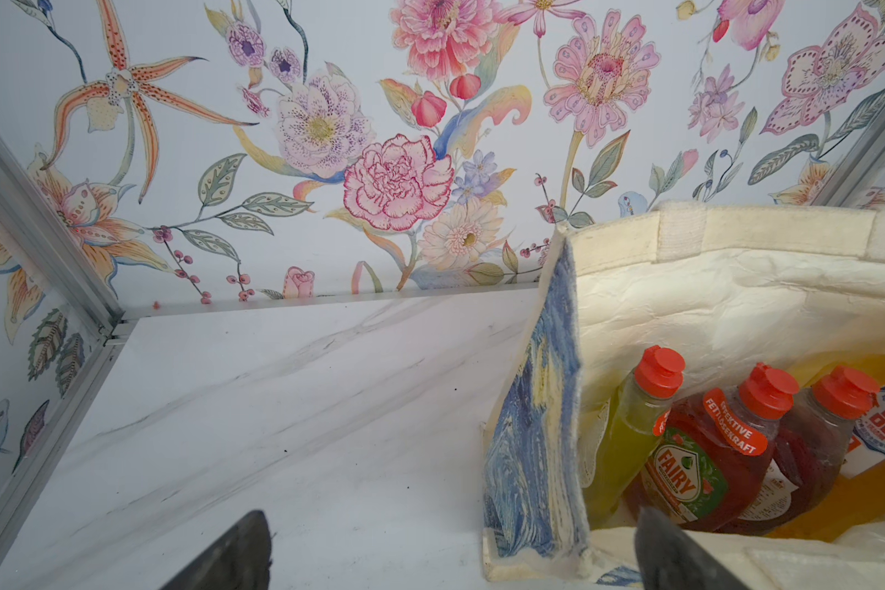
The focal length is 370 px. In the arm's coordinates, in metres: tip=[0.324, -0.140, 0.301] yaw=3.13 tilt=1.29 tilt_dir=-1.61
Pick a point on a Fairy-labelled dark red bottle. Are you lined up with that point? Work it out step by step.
Fairy-labelled dark red bottle: pixel (700, 477)
Where the gripper would land if lowered straight down: below the picture
Offset right in the picture ≈ 0.213 m
Offset up in the picture ≈ 0.103 m
Picture right, in the arm's axes = (cos(yaw), sin(yaw)) = (cos(3.13), sin(3.13)) = (-1.000, 0.012)
Picture up, in the arm's axes = (-sin(yaw), cos(yaw)) = (-0.012, -1.000)
Move = offset right · picture right + offset up · picture up = 0.213 · (-1.000, 0.012) + 0.103 · (-0.012, -1.000) = (-0.214, -0.100) m
Goal = tip + move = (0.324, -0.140) + (-0.214, -0.100) = (0.110, -0.240) m
Length of the move = √((-0.214)² + (-0.100)²) = 0.236 m
Lined up (within 0.02 m)? 0.236 ≥ 0.02, so no
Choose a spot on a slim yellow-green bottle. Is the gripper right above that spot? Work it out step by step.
Slim yellow-green bottle: pixel (642, 400)
Where the gripper would land if lowered straight down: below the picture
Offset right in the picture ≈ 0.143 m
Offset up in the picture ≈ 0.123 m
Picture right, in the arm's axes = (cos(yaw), sin(yaw)) = (cos(3.13), sin(3.13)) = (-1.000, 0.012)
Picture up, in the arm's axes = (-sin(yaw), cos(yaw)) = (-0.012, -1.000)
Move = offset right · picture right + offset up · picture up = 0.143 · (-1.000, 0.012) + 0.123 · (-0.012, -1.000) = (-0.144, -0.121) m
Goal = tip + move = (0.324, -0.140) + (-0.144, -0.121) = (0.180, -0.261) m
Length of the move = √((-0.144)² + (-0.121)²) = 0.188 m
Lined up (within 0.02 m)? 0.188 ≥ 0.02, so no
